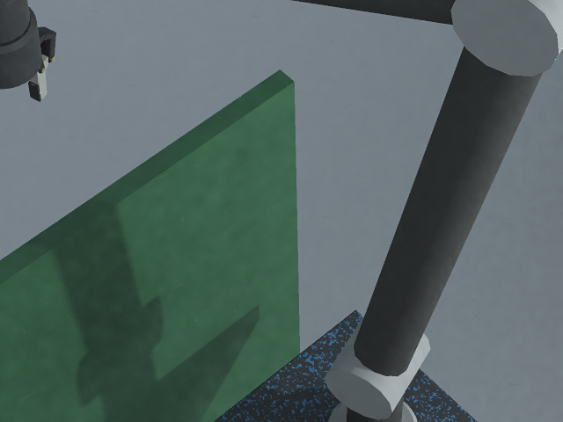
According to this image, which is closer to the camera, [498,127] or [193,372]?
[498,127]

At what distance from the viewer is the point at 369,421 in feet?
4.226

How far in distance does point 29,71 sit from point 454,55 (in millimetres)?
1498

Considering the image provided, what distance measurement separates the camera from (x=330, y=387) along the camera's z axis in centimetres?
125.2

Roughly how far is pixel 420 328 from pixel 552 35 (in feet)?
1.342

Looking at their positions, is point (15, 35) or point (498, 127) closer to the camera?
point (498, 127)

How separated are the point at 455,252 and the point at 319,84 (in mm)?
1534

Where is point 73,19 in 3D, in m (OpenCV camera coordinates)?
(-0.386, -0.355, 2.655)

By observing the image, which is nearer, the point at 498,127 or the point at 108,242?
the point at 498,127

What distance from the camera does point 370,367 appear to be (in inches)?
47.59

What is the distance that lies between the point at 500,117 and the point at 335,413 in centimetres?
54.9

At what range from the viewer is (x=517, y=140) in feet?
8.098

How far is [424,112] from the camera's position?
8.231ft

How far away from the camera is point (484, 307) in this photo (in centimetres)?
227.4

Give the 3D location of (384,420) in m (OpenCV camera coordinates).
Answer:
(0.093, 0.189, 1.288)

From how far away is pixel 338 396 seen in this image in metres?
1.256

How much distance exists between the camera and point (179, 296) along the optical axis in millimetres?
1413

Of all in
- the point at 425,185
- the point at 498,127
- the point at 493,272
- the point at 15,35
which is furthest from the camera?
the point at 493,272

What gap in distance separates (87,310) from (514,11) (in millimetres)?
639

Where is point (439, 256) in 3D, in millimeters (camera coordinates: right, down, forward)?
(114, 33, 1034)

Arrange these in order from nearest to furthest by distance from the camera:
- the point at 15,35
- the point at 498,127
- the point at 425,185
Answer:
the point at 498,127
the point at 425,185
the point at 15,35

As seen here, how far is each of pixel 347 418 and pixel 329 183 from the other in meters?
1.112

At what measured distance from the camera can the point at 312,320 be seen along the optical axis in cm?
226.6
